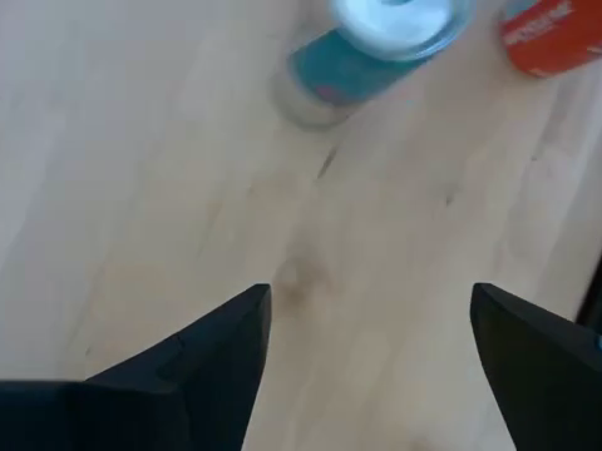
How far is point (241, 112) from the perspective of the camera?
24.9 centimetres

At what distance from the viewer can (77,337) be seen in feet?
0.798

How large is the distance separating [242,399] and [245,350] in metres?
0.011

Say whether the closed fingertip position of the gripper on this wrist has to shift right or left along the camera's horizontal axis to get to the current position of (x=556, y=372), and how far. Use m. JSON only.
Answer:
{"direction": "right", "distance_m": 0.027}

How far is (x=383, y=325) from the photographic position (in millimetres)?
277

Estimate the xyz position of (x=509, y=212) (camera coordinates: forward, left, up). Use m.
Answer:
(0.287, -0.153, 0.010)

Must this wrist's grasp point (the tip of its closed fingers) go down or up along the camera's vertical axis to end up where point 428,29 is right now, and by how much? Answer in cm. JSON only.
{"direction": "up", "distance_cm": 8.3}

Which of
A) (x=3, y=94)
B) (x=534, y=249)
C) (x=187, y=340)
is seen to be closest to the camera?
(x=187, y=340)

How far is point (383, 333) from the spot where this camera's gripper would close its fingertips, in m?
0.182

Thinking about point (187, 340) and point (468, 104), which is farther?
point (468, 104)

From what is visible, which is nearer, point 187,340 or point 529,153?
point 187,340

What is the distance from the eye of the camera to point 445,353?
0.943ft

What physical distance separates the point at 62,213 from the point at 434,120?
236mm

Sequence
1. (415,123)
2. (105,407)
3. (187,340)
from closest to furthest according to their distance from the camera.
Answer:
(105,407) < (187,340) < (415,123)

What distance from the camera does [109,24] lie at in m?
0.233

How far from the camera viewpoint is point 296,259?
0.262 metres

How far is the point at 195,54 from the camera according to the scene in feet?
0.793

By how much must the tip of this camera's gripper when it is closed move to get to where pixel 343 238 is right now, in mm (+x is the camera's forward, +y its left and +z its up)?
(158, -10, 12)

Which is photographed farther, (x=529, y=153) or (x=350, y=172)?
(x=529, y=153)

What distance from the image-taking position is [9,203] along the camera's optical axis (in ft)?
0.760

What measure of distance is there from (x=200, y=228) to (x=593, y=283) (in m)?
0.304

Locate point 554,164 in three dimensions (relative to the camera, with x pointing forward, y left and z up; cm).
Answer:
(29.1, -19.1, 4.6)

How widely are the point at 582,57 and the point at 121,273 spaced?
0.997ft

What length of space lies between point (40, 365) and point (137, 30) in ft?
0.652

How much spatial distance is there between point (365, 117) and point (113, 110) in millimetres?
150

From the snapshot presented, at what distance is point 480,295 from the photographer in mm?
97

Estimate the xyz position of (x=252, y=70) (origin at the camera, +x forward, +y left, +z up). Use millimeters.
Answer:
(248, 29, 93)
